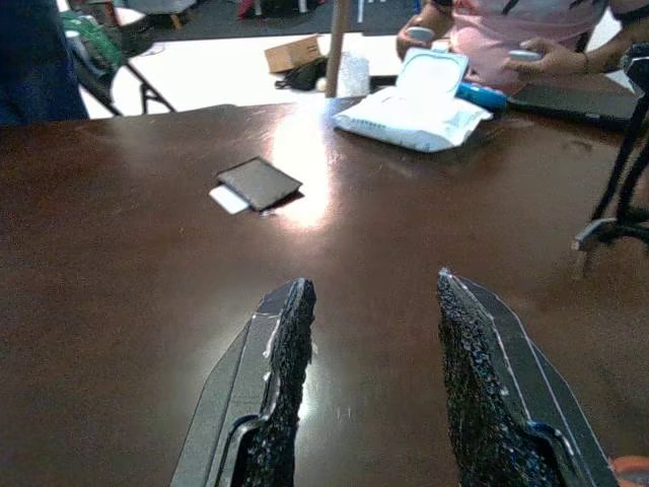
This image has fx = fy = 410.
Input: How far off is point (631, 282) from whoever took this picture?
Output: 295 mm, roughly.
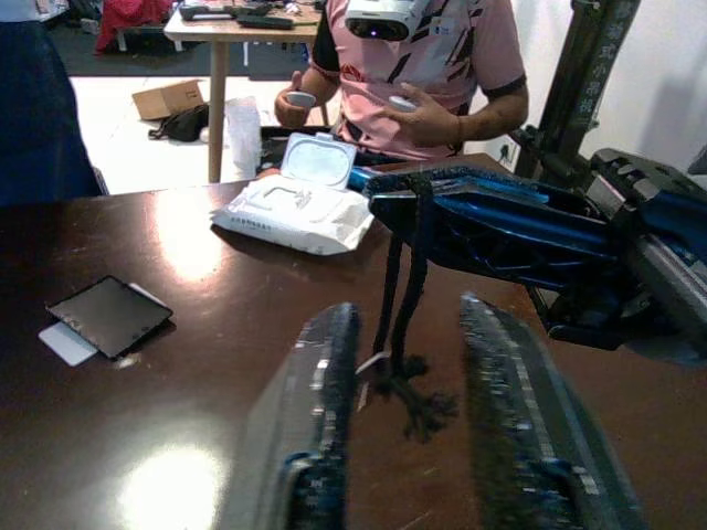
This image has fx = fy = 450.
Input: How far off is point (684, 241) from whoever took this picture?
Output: 137 mm, roughly.
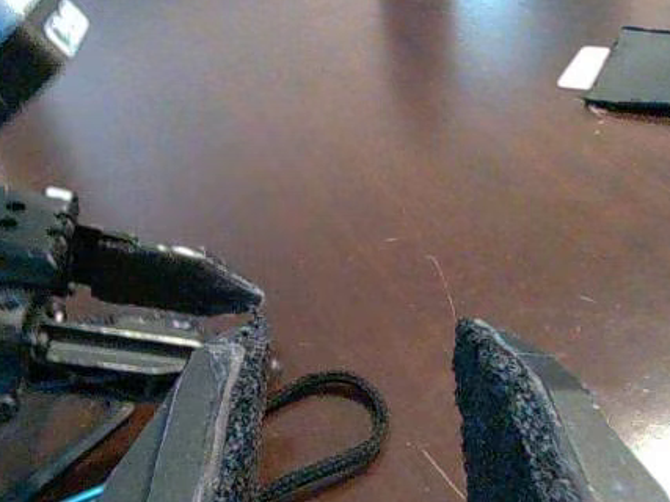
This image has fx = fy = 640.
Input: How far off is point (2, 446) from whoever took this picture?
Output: 211 mm, roughly.
